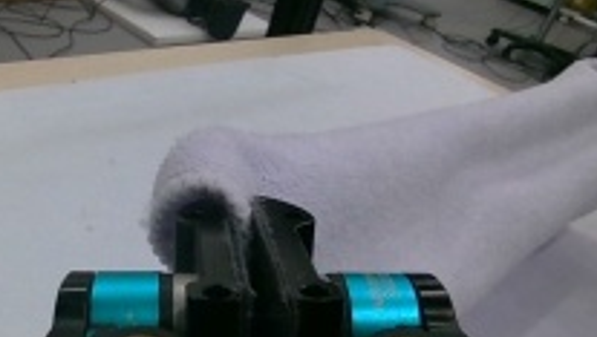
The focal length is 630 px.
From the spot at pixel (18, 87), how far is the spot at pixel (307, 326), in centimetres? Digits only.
34.5
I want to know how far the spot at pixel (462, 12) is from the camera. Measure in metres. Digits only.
4.033
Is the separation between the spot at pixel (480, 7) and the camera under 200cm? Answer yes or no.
no
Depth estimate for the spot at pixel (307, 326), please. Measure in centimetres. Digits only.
7.5
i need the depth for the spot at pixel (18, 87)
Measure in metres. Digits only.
0.366
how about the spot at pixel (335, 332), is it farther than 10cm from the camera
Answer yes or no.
no
